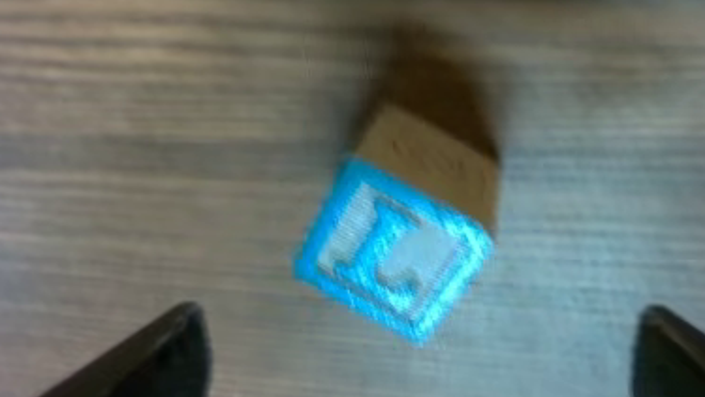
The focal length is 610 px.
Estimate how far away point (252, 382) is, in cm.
17.0
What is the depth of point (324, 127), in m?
0.140
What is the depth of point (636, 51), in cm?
12.2
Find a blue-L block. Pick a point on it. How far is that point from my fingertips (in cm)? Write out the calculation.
Where the fingertips would meet: at (416, 338), depth ≈ 9.5 cm
Blue-L block: at (395, 251), depth ≈ 11.0 cm
Ahead = object depth − fingertip depth = 11.0 − 9.5 = 1.5 cm
Right of the fingertips ≈ -0.4 cm
Down from the fingertips ≈ -1.0 cm
Total distance = √(ahead² + right² + down²) = √(1.5² + (-0.4)² + (-1.0)²) = 1.8 cm
